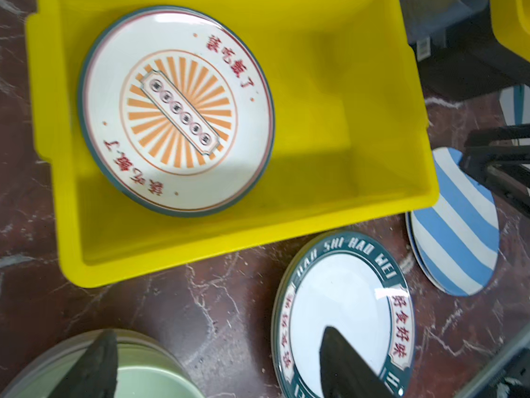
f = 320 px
(1) How far forward until the jaws are level with the plate at (177, 112)?
Solution: roughly 0.251 m
(2) How far does the plate at (177, 112) sit to either side of the jaws?
Solution: left by 0.039 m
